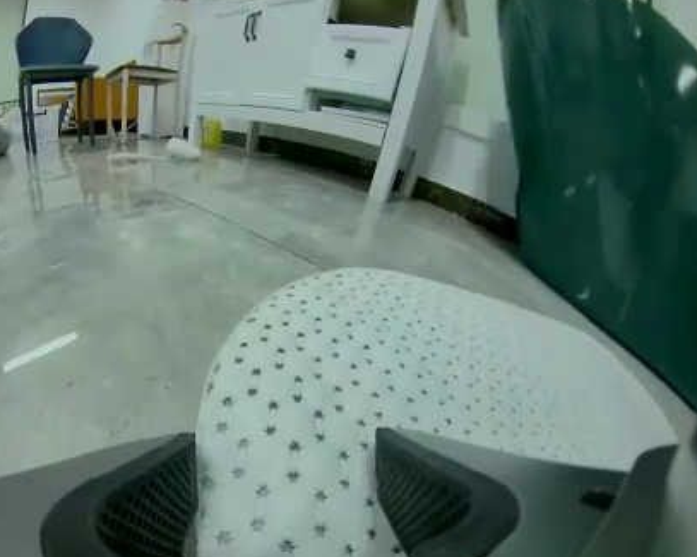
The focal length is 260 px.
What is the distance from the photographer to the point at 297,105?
783 mm

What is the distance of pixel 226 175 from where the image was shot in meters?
0.585

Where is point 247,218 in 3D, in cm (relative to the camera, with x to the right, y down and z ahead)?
(-14.0, -8.8, 34.4)

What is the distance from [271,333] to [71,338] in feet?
0.422

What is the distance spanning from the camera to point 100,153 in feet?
2.193

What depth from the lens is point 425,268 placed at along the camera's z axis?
0.376 meters

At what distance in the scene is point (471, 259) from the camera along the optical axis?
0.523m

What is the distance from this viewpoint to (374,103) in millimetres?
717

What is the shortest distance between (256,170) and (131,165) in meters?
0.368

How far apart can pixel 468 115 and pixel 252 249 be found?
1.135 meters

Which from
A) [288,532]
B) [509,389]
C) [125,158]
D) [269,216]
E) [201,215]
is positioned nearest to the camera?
[288,532]

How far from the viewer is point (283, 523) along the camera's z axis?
0.225 ft

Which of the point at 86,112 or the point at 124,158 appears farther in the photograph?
the point at 86,112

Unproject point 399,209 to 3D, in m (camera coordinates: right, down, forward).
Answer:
(0.149, -0.197, 0.752)

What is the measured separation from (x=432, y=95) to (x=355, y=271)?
3.447ft

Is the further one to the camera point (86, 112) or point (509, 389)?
point (86, 112)

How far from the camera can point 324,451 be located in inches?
4.00

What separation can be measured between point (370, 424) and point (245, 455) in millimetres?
65

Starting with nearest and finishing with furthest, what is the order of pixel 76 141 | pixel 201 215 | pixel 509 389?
pixel 509 389 → pixel 201 215 → pixel 76 141

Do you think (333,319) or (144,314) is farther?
(333,319)

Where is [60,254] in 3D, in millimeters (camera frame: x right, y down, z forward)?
(-263, -33, 150)

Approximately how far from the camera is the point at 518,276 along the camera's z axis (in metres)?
0.556

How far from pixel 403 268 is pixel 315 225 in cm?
14.7
